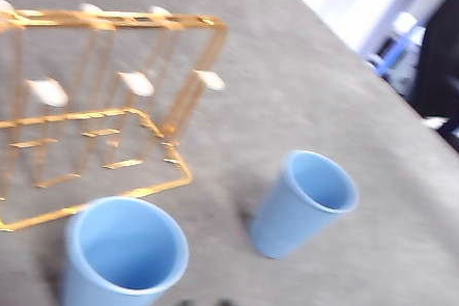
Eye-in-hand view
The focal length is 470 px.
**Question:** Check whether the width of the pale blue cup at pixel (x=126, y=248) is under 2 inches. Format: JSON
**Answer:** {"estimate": false}

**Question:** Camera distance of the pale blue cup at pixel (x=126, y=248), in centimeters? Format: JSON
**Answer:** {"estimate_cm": 38.7}

